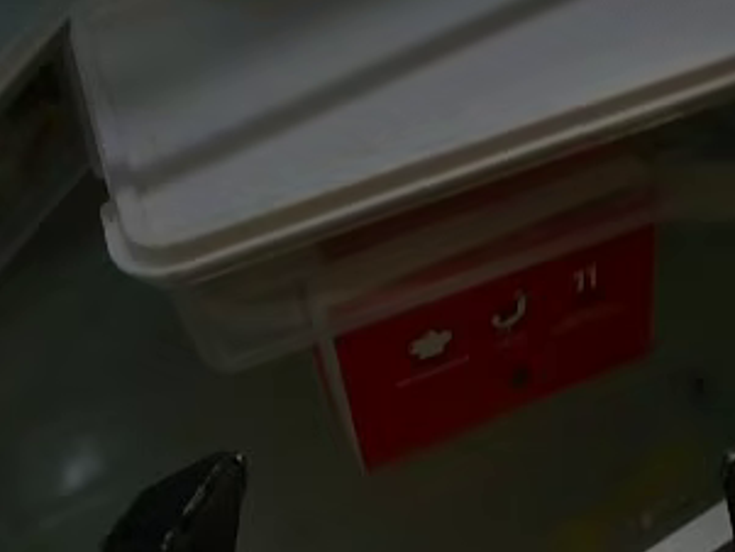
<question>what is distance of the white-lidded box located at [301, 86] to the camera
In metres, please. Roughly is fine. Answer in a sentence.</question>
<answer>In this image, the depth of the white-lidded box located at [301, 86] is roughly 0.27 m.</answer>
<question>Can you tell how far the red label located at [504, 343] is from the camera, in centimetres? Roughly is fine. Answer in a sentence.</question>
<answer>In camera coordinates, the red label located at [504, 343] has a depth of 31 cm.</answer>
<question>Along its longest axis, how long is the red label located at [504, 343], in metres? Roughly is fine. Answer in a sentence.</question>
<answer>The real-world length of the red label located at [504, 343] comes to approximately 0.11 m.</answer>
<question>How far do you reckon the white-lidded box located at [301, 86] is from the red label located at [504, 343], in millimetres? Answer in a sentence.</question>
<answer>The white-lidded box located at [301, 86] and the red label located at [504, 343] sit about 99 mm from each other.</answer>
